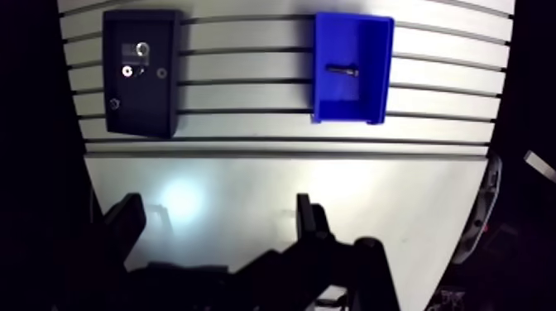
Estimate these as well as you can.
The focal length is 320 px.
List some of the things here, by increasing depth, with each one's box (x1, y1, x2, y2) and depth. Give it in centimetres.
blue plastic bin: [313, 12, 394, 124], 44.2 cm
metal nut: [136, 42, 150, 57], 45.1 cm
dark metal bolt: [326, 65, 358, 77], 45.4 cm

